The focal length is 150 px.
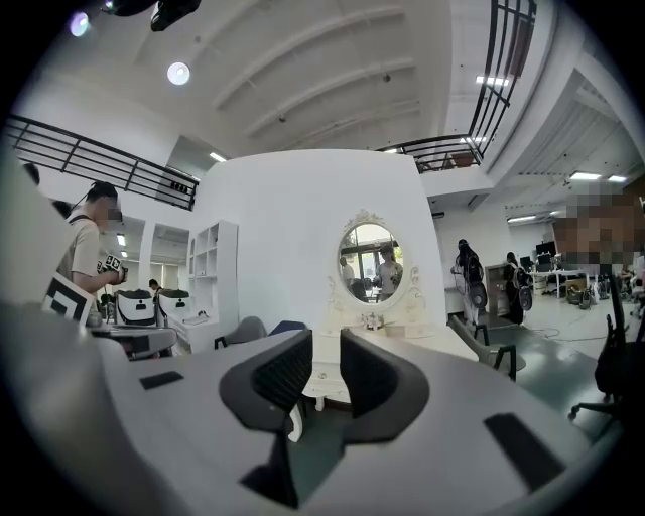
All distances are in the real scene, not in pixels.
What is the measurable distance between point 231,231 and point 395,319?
1912 millimetres

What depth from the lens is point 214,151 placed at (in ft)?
11.40

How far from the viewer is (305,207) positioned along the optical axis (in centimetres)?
133.2

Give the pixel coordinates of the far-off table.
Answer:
[403, 340]

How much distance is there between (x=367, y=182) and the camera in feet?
3.65

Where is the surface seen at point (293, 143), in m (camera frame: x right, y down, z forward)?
(-1.100, -3.822, 4.416)

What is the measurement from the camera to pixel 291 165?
148.6 centimetres

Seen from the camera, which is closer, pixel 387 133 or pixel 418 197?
pixel 418 197

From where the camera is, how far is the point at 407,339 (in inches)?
29.49

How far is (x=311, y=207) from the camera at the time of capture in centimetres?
130.3

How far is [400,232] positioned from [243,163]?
2.36 metres

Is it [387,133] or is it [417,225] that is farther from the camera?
[387,133]

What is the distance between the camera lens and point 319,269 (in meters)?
1.21

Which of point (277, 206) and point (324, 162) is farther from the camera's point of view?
point (277, 206)

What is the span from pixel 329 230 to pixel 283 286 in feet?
2.14

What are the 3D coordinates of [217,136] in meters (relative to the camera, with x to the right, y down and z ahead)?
(-3.181, -3.505, 3.193)

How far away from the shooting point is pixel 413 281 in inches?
34.85

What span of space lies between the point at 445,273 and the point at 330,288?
2.71m
